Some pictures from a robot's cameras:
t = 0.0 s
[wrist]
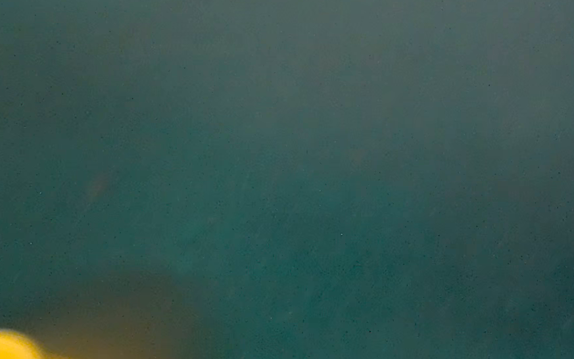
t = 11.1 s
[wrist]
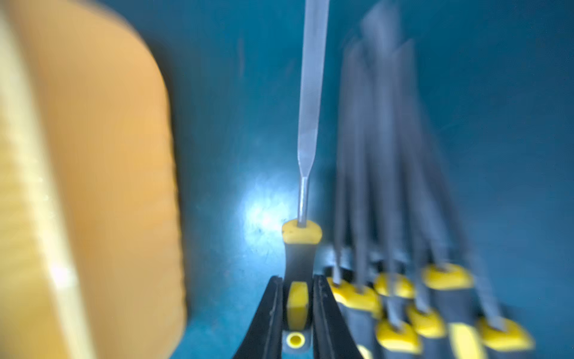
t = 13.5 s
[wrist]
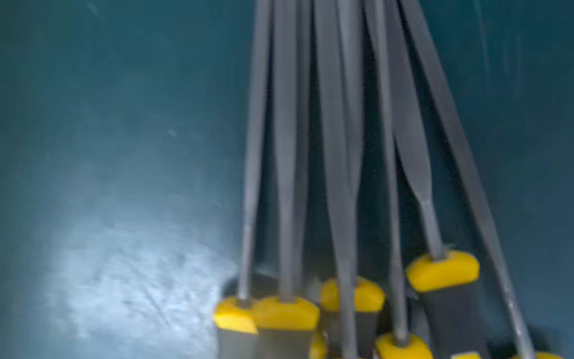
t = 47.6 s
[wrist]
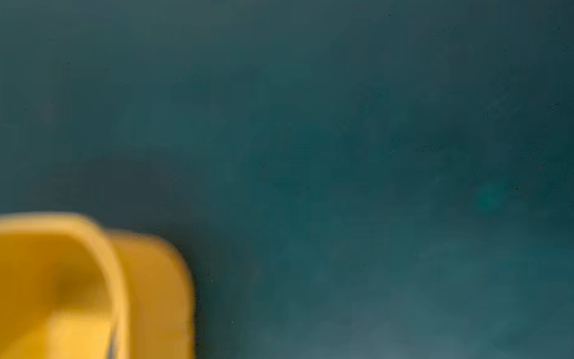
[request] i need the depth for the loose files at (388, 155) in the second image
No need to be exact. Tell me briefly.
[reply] I'd say 97 millimeters.
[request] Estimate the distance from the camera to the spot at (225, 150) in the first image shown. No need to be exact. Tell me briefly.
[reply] About 366 millimeters.
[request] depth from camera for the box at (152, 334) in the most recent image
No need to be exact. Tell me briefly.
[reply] It's roughly 231 millimeters from the lens.
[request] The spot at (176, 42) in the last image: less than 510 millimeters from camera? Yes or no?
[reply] Yes.
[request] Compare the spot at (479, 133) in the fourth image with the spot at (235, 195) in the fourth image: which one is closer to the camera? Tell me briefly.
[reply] Should be the spot at (479, 133) in the fourth image.
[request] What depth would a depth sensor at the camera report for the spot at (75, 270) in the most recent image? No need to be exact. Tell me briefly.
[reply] Its depth is about 326 millimeters.
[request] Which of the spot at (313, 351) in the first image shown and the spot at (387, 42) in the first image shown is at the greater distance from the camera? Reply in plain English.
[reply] The spot at (387, 42) in the first image shown, I'd say.
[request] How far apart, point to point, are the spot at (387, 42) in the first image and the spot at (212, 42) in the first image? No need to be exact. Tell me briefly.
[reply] That's roughly 163 millimeters.
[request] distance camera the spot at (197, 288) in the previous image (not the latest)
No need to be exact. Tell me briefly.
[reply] Somewhere near 142 millimeters.
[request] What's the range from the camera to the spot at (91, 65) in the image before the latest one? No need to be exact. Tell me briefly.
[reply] Looks like 133 millimeters.
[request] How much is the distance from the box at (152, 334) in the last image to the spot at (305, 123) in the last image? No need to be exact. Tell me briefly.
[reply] About 147 millimeters.
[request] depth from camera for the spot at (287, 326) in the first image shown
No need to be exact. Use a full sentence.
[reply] The spot at (287, 326) in the first image shown sits about 280 millimeters away.
